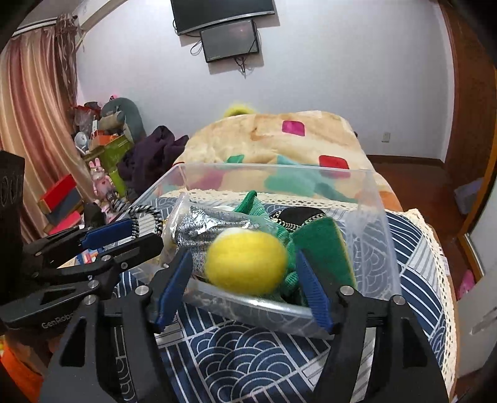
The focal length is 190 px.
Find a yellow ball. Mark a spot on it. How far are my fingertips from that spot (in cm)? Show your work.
Where the fingertips would meet: pixel (244, 259), depth ~ 12.9 cm
Yellow ball: pixel (247, 262), depth ~ 9.9 cm
Forward = object depth - fingertip depth = 9.9 - 12.9 = -3.0 cm
Right of the fingertips ~ 0.1 cm
Down from the fingertips ~ -0.7 cm
Straight-line distance = sqrt(forward**2 + right**2 + down**2) = sqrt((-3.0)**2 + 0.1**2 + (-0.7)**2) = 3.1 cm
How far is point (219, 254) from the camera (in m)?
0.11
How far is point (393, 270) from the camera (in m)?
0.08
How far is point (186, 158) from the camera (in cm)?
64.7
